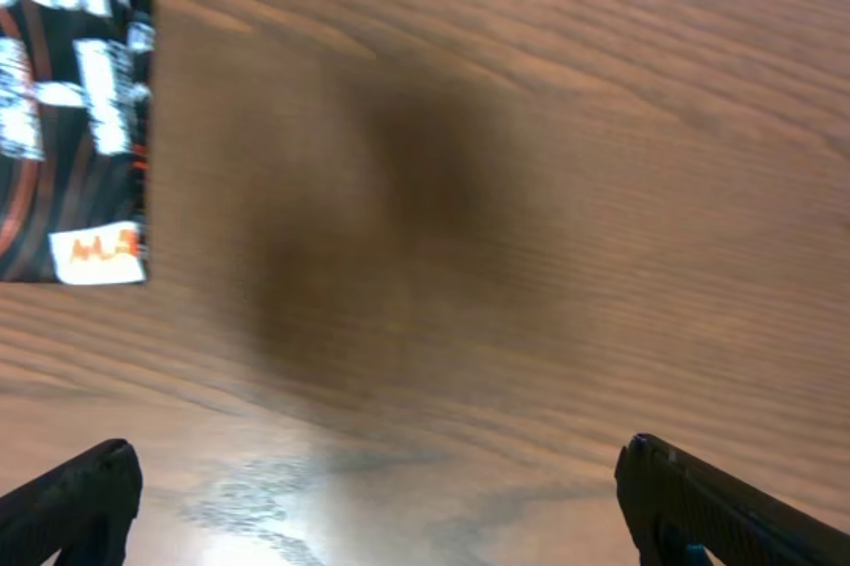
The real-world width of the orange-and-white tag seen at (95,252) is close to 2.3 centimeters.
